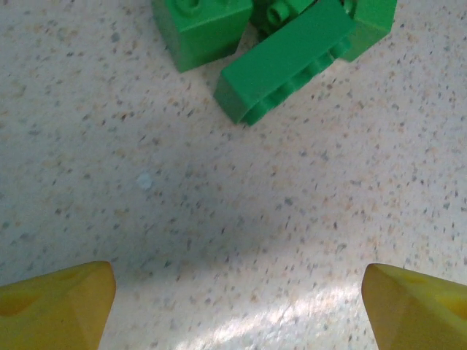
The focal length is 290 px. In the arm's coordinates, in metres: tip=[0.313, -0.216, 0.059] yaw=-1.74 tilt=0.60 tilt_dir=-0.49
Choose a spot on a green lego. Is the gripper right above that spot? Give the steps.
Green lego: at (258, 82)
Spot straight below the gripper: (217, 252)
Offset right in the picture ≈ 0.011 m
Offset up in the picture ≈ 0.073 m
Picture right, in the arm's axes = (cos(yaw), sin(yaw)) = (cos(-1.74), sin(-1.74)) = (-0.168, -0.986)
Picture up, in the arm's axes = (-sin(yaw), cos(yaw)) = (0.986, -0.168)
Move = offset right × picture right + offset up × picture up = 0.011 × (-0.168, -0.986) + 0.073 × (0.986, -0.168) = (0.070, -0.023) m
New position = tip + move = (0.313, -0.216) + (0.070, -0.023) = (0.383, -0.239) m
Distance to move = √(0.070² + (-0.023)²) = 0.074 m
Lined up (within 0.02 m)? 0.074 ≥ 0.02, so no
